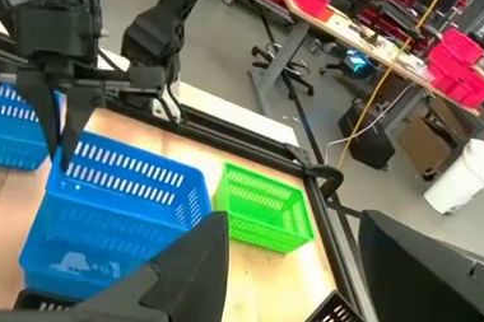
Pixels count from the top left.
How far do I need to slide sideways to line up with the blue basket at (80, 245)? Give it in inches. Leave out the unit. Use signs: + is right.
-6.8
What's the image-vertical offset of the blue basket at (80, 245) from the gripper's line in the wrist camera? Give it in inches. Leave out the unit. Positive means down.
6.5
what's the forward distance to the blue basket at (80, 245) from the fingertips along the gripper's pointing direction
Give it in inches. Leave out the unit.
9.7
